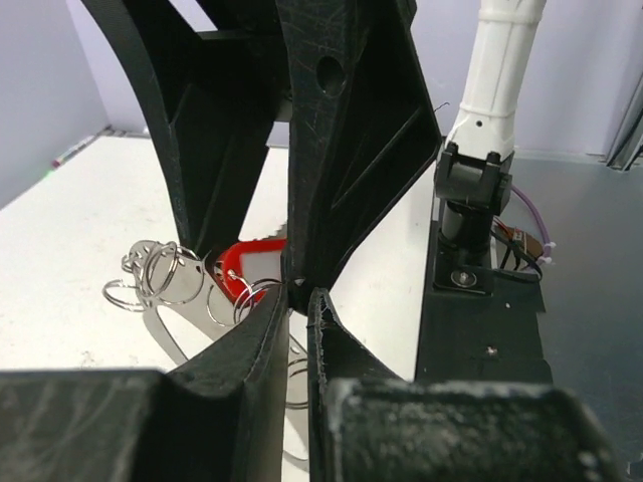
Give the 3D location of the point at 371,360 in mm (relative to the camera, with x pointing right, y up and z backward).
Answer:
(10, -23, -84)

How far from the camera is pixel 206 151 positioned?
0.155 meters

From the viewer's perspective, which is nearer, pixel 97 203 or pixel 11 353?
pixel 11 353

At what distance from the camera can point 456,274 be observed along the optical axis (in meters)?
0.546

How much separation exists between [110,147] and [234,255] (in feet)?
2.854

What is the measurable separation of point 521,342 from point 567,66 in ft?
1.599

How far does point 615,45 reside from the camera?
0.668 metres

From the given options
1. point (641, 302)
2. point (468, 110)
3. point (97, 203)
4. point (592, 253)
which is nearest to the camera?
point (468, 110)

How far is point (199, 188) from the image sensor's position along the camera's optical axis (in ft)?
0.507

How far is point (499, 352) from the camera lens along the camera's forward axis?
1.498 ft

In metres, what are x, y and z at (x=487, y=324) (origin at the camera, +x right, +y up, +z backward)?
(0.186, -0.094, -0.488)

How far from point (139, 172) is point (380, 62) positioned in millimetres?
772

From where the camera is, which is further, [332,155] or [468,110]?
[468,110]

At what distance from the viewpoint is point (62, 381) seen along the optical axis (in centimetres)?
3.3

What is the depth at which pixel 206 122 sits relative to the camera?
6.00 inches

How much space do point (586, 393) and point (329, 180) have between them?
426mm

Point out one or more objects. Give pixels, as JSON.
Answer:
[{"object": "hoop", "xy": [178, 291]}]

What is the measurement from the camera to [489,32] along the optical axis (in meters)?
0.420
